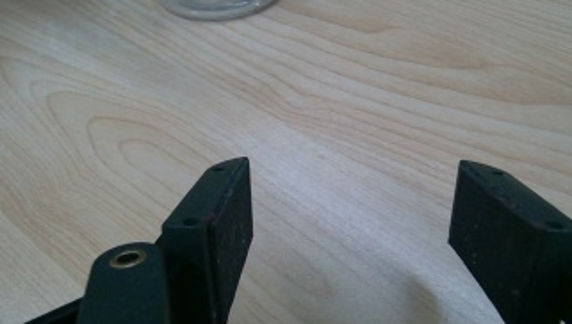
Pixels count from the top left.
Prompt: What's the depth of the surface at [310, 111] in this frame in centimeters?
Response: 16.3

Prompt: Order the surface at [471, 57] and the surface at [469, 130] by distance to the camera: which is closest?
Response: surface at [469, 130]

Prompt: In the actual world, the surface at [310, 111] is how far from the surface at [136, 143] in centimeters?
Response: 7.2

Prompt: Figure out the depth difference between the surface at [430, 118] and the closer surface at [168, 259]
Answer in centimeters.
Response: 8.4

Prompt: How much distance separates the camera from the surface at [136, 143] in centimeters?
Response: 16.2

